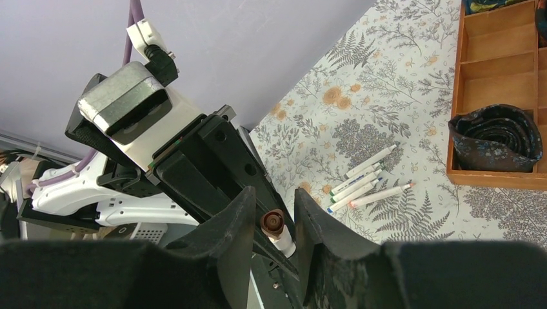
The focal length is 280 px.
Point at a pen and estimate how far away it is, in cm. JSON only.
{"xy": [386, 150], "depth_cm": 47.9}
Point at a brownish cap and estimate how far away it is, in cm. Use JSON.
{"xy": [272, 223], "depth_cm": 15.8}
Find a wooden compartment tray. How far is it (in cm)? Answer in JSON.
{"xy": [500, 77], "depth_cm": 40.8}
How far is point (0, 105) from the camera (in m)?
0.538
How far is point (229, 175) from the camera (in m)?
0.209
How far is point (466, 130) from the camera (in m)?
0.368
